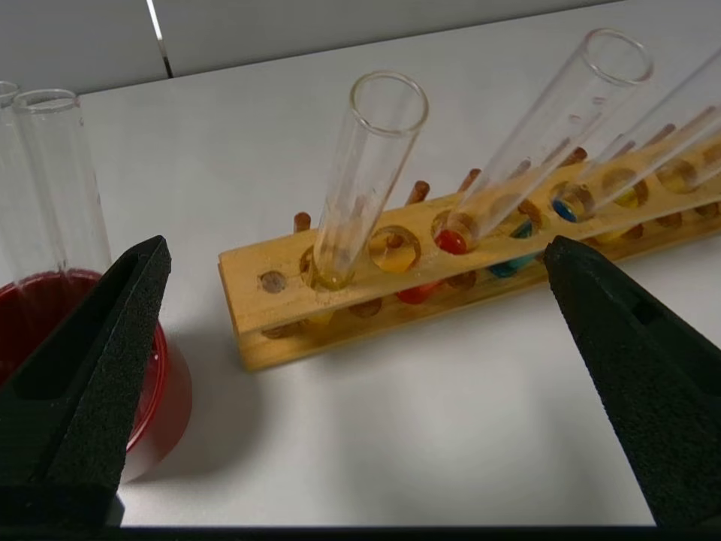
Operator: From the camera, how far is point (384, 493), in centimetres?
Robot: 24.8 centimetres
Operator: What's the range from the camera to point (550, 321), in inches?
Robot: 11.7 inches
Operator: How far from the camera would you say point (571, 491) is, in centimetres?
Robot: 26.2 centimetres
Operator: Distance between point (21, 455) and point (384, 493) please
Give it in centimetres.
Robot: 21.4 centimetres
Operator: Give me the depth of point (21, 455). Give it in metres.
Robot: 0.062 metres
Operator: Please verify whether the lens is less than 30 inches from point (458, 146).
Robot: Yes
